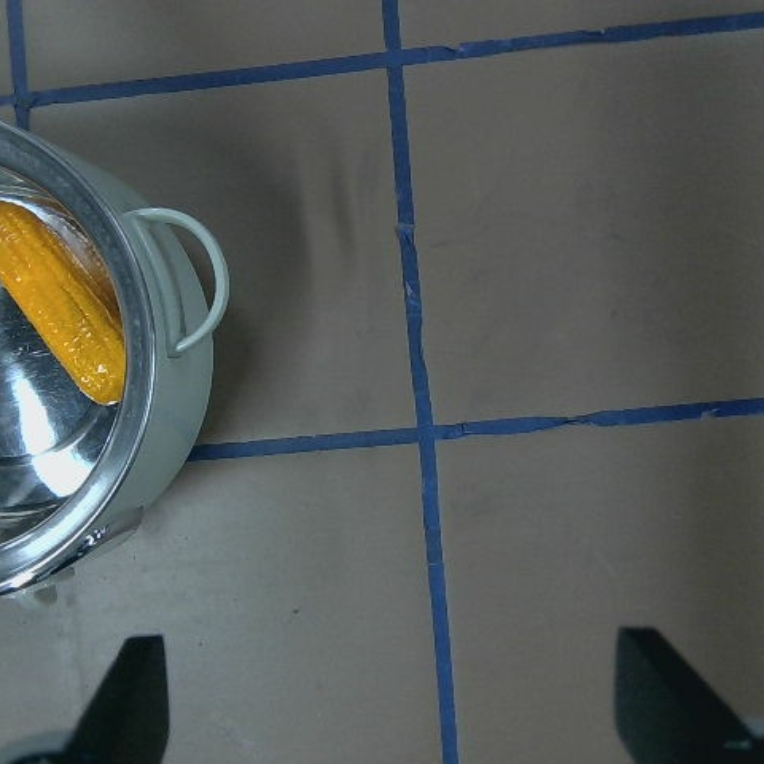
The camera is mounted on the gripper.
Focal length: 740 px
Query: Estimate how far from the lens the yellow-orange corn near (75,311) is. Give it in centimetres. Roughly is fine. Number only.
Result: 40
Query: Give the horizontal offset in the image from the fingertips to the yellow-orange corn near (75,311). Give it in centimetres. Roughly is fine.
Result: 15 left
